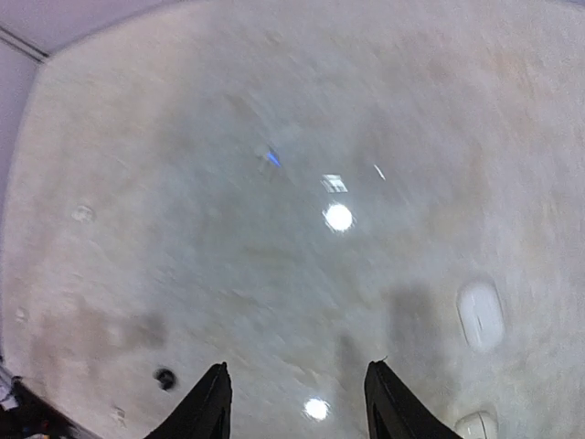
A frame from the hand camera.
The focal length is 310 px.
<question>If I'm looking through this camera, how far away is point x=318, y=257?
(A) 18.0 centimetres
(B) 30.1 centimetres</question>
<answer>(B) 30.1 centimetres</answer>
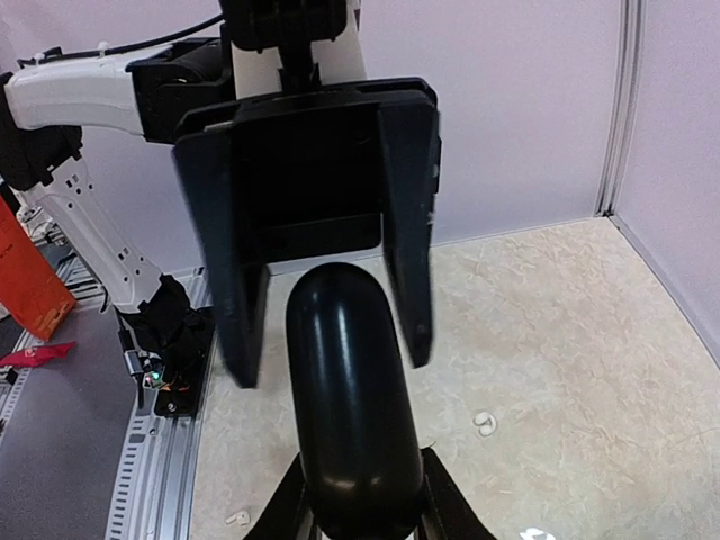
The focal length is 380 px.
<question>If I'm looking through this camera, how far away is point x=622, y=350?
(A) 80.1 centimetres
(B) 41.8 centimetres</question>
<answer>(B) 41.8 centimetres</answer>
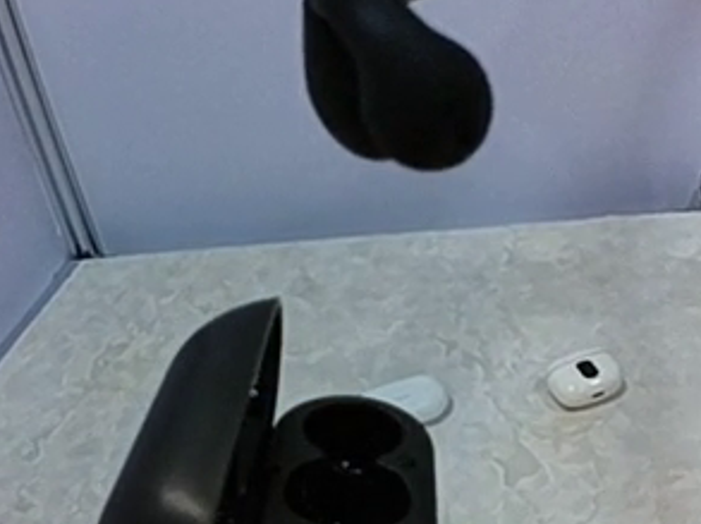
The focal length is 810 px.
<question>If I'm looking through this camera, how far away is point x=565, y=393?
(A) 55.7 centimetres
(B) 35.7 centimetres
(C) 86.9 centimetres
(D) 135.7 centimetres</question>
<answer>(A) 55.7 centimetres</answer>
